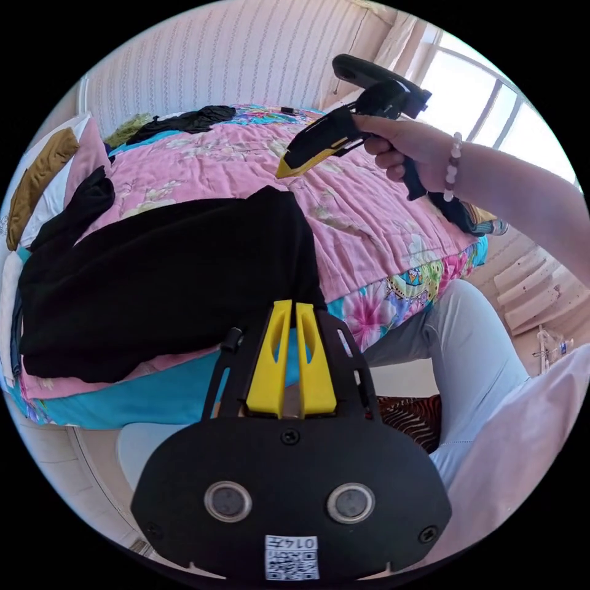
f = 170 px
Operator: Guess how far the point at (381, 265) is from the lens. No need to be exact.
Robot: 26 cm or so.
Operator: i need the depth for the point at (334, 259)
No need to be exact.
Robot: Estimated at 24 cm.
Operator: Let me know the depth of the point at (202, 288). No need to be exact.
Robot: Somewhere near 15 cm.
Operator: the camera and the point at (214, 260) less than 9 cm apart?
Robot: No
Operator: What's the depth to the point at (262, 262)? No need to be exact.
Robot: Approximately 18 cm.
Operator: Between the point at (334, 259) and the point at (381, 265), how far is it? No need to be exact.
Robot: About 9 cm, straight-line.
